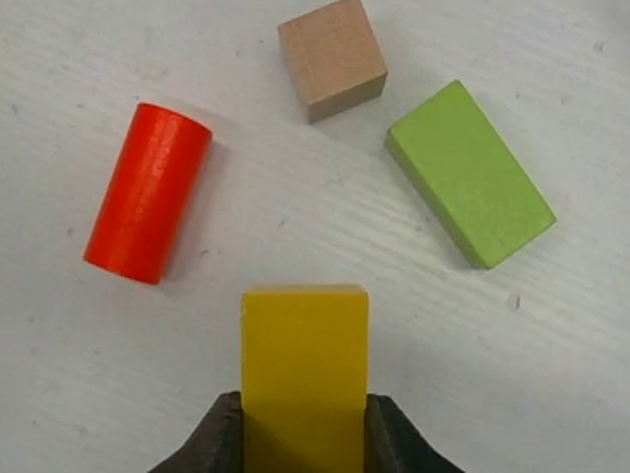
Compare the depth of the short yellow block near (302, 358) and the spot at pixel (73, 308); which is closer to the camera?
the short yellow block near (302, 358)
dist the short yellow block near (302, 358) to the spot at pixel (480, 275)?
4.0 inches
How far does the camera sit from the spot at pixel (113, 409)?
8.3 inches
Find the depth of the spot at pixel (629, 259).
8.4 inches
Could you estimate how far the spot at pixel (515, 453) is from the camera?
8.2 inches
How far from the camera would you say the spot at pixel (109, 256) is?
7.6 inches
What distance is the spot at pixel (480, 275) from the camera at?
8.4 inches
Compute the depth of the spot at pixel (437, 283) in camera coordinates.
8.4 inches
